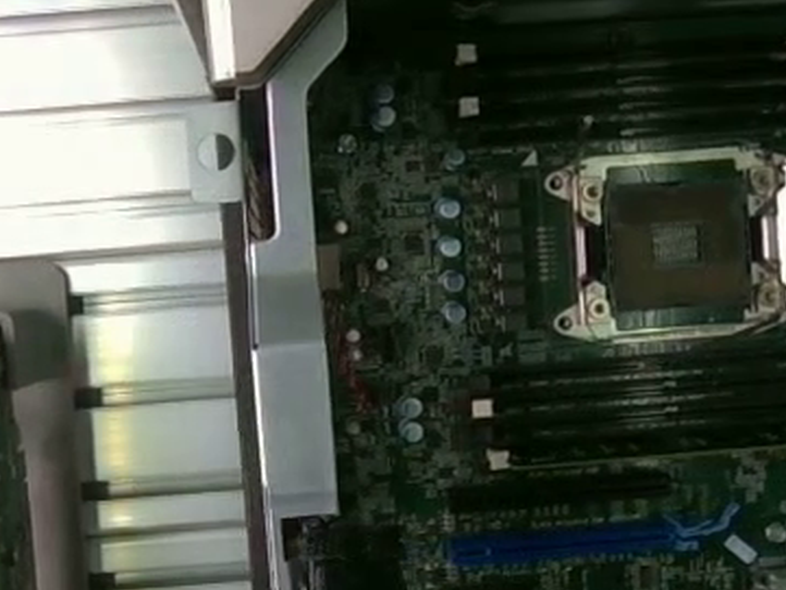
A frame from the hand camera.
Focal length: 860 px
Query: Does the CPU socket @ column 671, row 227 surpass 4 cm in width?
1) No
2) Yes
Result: 2
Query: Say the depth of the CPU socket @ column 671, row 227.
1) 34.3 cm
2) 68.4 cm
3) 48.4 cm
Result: 1
